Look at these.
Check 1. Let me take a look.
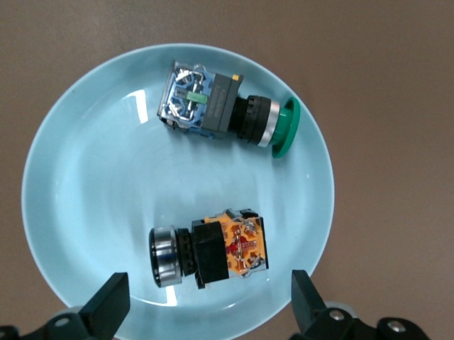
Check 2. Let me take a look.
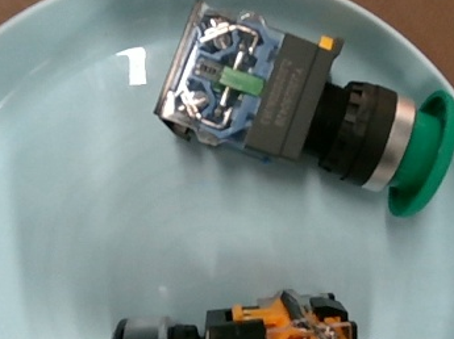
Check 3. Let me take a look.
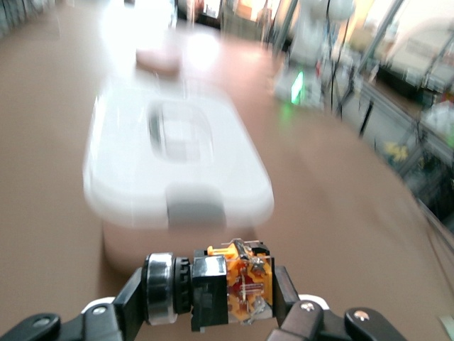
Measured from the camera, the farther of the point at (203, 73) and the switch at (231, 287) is the point at (203, 73).
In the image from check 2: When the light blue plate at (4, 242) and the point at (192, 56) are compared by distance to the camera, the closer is the point at (192, 56).
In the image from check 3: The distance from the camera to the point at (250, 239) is 0.501 m.
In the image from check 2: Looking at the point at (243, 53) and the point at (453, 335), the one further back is the point at (453, 335).
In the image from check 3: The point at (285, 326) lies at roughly 0.095 m from the camera.
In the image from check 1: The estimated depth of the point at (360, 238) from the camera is 0.202 m.
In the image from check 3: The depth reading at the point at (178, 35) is 1.440 m.
